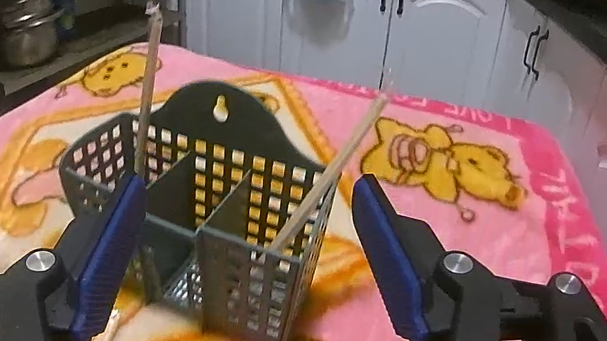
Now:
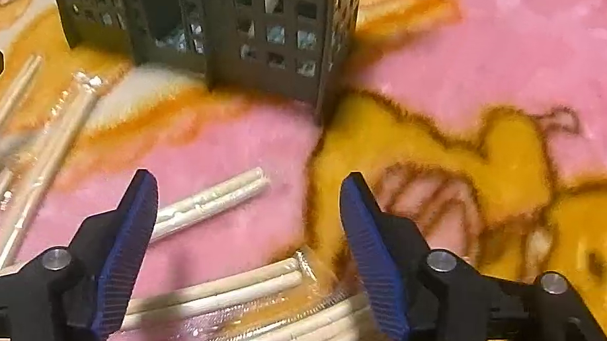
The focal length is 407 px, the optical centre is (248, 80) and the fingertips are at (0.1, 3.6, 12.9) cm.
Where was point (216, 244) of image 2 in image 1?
out of view
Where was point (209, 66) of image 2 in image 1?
[204, 319]
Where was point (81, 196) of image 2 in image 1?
out of view
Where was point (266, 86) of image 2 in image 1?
[244, 335]
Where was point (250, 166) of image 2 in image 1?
out of view
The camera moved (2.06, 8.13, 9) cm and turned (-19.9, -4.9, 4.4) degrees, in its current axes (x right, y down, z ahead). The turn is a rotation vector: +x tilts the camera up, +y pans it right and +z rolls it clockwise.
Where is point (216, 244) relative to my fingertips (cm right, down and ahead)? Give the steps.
Match in image 1: out of view, so can't triangulate
Depth ≈ 14.7 cm
Right of the camera ≈ -1.2 cm
Down from the camera ≈ 6.3 cm
From the fingertips = (right, down, depth) − fingertips = (-1.2, 6.3, 14.7) − (0.1, 3.6, 12.9) = (-1.3, 2.7, 1.8) cm
Would the fingertips close on that exact spot? no
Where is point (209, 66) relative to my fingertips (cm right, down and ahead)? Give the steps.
Match in image 1: (204, 319)
Lens distortion: too large to triangulate
Depth ≈ 20.3 cm
Right of the camera = (x − centre x) × depth ÷ focal length = (209 − 248) × 20.3 ÷ 407 = -1.9 cm
Down from the camera = (y − centre y) × depth ÷ focal length = (66 − 80) × 20.3 ÷ 407 = -0.7 cm
From the fingertips = (right, down, depth) − fingertips = (-1.9, -0.7, 20.3) − (0.1, 3.6, 12.9) = (-2.0, -4.3, 7.4) cm
Would the fingertips close on that exact spot? no
